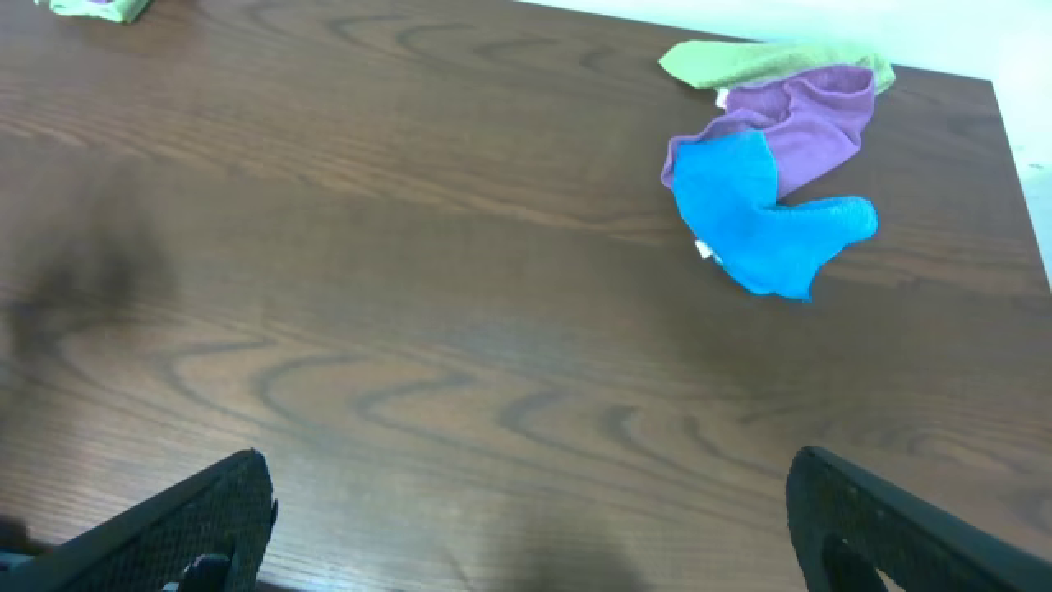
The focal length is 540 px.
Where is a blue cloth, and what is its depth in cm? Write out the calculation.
Position in the image: (773, 240)
Endpoints: (676, 160), (830, 259)
Apparent size = sqrt((830 - 676)^2 + (259 - 160)^2) = 183 px
Physical size ≈ 18.9 cm
Distance = focal length * physical size / apparent size = 540 * 18.9 / 183 = 55.8 cm
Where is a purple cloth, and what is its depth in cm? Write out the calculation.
Position in the image: (809, 109)
Endpoints: (757, 84), (783, 194)
Apparent size = sqrt((783 - 757)^2 + (194 - 84)^2) = 113 px
Physical size ≈ 13.5 cm
Distance = focal length * physical size / apparent size = 540 * 13.5 / 113 = 64.5 cm
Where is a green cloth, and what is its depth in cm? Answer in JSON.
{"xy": [714, 64], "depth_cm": 67.4}
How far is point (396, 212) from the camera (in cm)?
58.1
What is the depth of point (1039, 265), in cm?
59.7
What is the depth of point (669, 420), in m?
0.506
